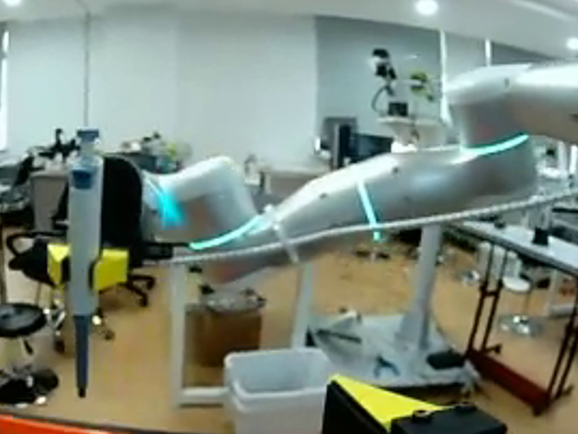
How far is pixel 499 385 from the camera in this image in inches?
85.24

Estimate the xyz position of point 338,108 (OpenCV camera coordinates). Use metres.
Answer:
(0.618, -1.248, 5.260)

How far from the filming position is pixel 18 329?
5.102 feet

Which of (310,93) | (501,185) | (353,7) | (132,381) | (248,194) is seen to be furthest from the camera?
(310,93)

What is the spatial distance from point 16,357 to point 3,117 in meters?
3.89

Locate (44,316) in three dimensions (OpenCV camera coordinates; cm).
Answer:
(-101.5, 43.6, 169.5)

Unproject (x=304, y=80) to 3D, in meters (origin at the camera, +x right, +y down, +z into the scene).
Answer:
(0.224, -1.549, 5.115)

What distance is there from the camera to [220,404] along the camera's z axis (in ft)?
6.12

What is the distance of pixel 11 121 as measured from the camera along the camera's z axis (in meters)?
4.61

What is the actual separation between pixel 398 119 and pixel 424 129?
15.6 cm

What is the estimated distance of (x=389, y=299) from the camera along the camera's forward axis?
3.37m

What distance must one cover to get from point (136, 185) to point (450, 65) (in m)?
5.79

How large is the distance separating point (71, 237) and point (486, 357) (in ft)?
8.15

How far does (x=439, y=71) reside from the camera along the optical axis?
5396 mm

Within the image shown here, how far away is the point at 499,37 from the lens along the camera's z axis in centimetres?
510.0

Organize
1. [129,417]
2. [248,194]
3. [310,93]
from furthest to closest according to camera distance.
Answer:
[310,93] → [129,417] → [248,194]

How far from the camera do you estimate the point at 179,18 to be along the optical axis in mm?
4700

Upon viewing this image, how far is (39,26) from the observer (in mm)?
4452

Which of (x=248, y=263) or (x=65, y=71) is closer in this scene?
(x=248, y=263)

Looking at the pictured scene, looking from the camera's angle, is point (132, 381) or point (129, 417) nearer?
point (129, 417)

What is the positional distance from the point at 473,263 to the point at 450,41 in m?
2.78

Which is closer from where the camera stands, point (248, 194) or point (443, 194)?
point (443, 194)

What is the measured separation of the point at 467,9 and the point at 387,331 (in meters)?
3.43
